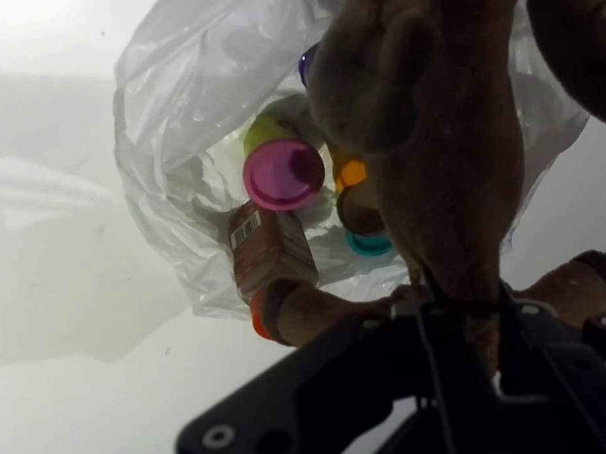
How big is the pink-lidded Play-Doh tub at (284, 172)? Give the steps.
True size: about 6.0 cm
Edge pixels: (283, 210), (285, 120)
Size in pixels = sqrt((285 - 283)^2 + (210 - 120)^2) = 90 px
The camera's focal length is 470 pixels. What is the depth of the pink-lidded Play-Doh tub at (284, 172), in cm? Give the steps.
Distance from the camera = focal length * true size / size in pixels = 470 * 6.0 / 90 = 31.3 cm
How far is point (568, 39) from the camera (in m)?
0.13
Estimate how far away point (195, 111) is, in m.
0.27
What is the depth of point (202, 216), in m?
0.33
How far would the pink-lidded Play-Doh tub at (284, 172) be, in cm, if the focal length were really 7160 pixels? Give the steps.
Distance from the camera = focal length * true size / size in pixels = 7160 * 6.0 / 90 = 477.3 cm
